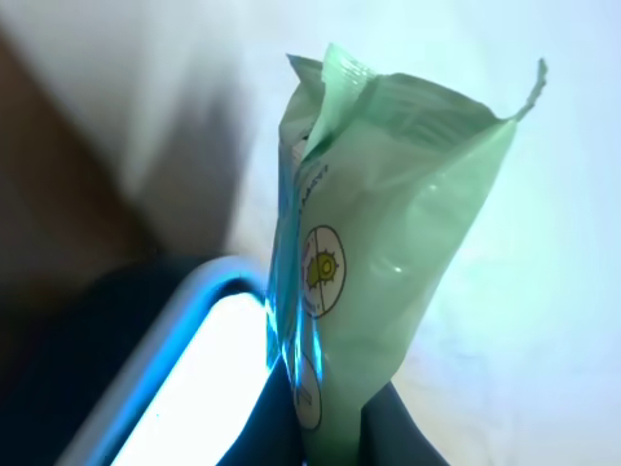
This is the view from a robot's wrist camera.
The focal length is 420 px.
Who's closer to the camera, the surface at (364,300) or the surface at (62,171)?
surface at (364,300)
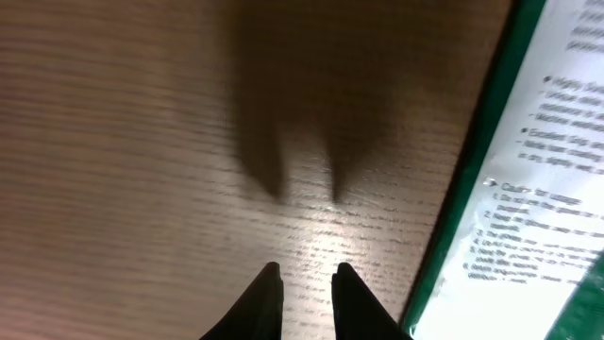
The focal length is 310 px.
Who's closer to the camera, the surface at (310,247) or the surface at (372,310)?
surface at (372,310)
